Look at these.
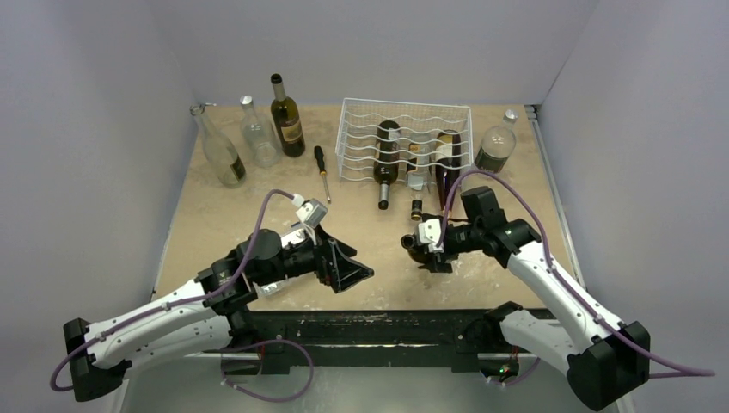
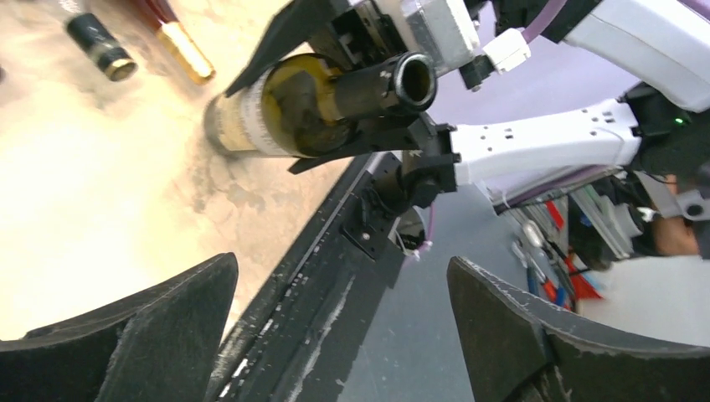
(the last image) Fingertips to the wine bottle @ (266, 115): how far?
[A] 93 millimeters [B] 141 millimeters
[B]
